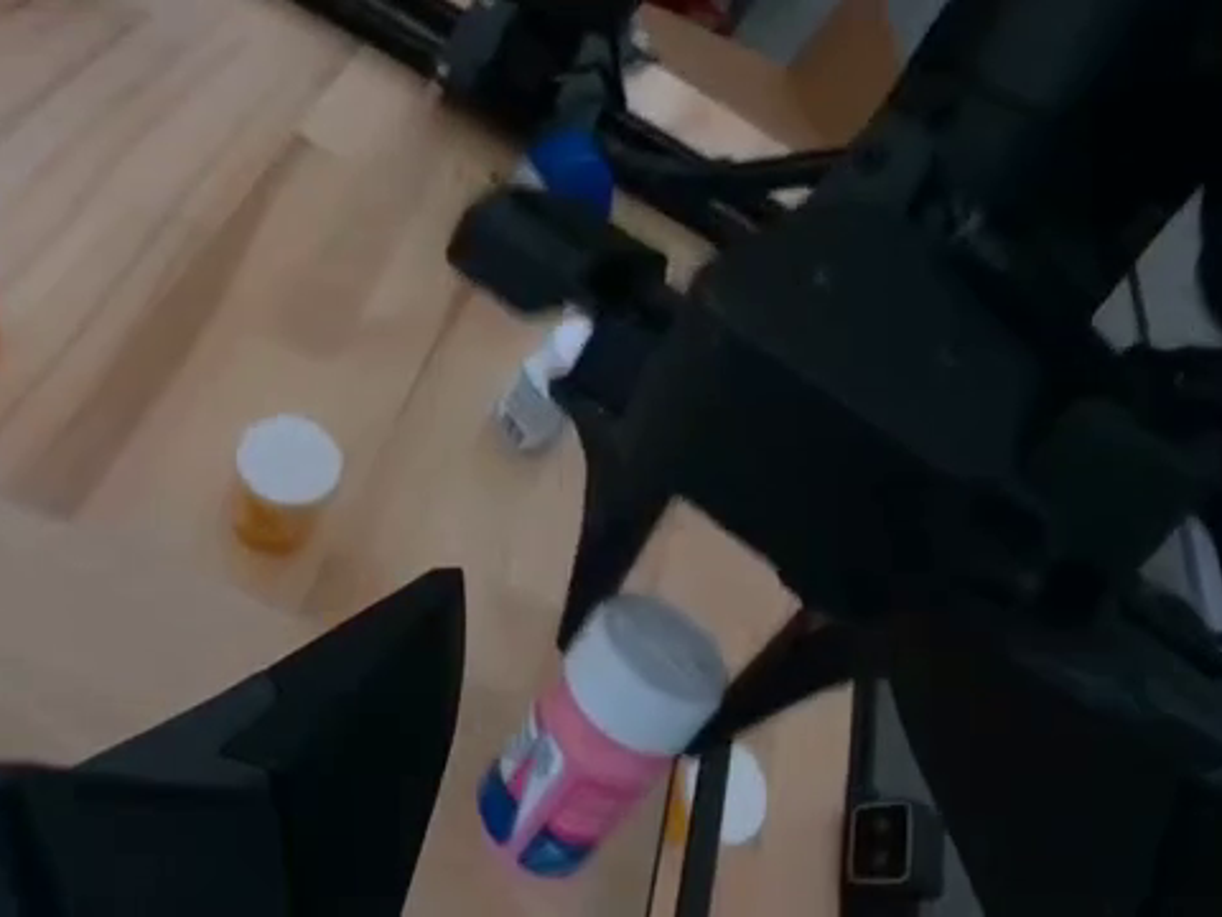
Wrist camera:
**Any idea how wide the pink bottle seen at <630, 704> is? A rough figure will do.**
about 0.04m

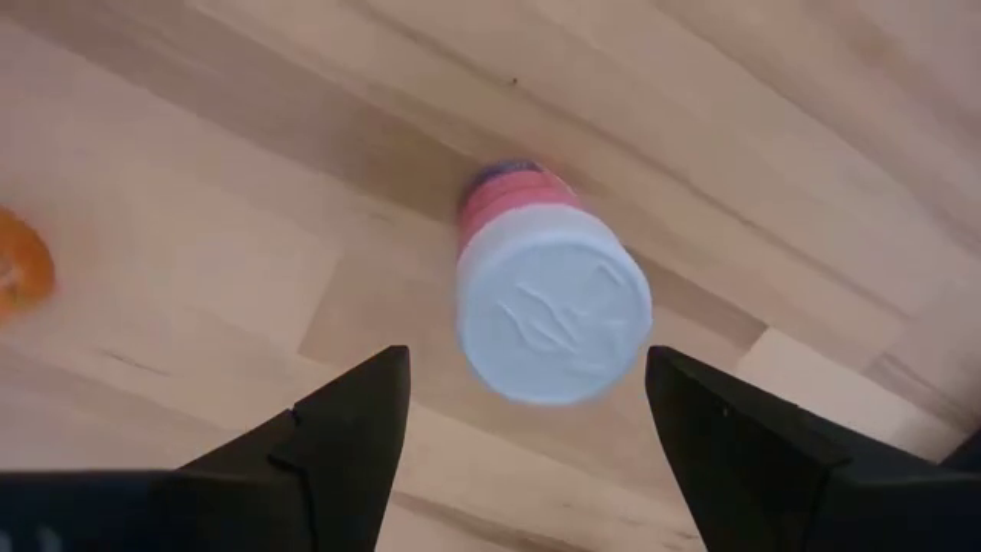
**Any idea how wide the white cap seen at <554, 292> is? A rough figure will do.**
about 0.04m

